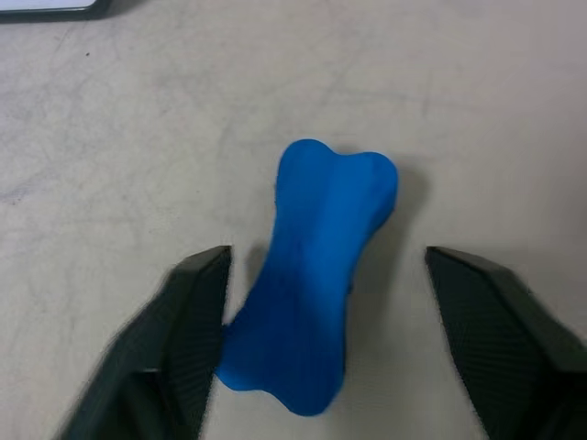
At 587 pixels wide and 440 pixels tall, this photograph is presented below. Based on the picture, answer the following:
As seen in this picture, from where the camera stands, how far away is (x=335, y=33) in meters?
0.135

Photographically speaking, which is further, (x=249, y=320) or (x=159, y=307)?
(x=249, y=320)

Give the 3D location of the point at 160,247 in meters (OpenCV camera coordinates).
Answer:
(-0.043, 0.009, 0.121)

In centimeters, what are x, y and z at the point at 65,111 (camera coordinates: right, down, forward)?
(-8.5, -4.1, 13.7)

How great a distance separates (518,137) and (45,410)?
0.571 ft

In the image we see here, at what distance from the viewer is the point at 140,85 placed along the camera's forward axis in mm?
137

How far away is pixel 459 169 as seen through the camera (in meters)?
0.118

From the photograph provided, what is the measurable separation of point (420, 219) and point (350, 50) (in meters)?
0.068

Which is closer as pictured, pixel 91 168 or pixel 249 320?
pixel 249 320

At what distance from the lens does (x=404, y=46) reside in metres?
0.131

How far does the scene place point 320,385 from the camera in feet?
0.280

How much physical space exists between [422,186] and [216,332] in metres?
0.078

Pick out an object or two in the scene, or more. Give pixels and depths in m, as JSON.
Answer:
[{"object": "eraser", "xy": [313, 284], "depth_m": 0.096}]

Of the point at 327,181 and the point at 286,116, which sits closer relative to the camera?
the point at 327,181

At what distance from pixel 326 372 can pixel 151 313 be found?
0.143ft

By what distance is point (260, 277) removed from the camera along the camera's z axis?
0.099 meters

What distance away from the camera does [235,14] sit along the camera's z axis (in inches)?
5.53

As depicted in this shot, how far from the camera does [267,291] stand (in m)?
0.097
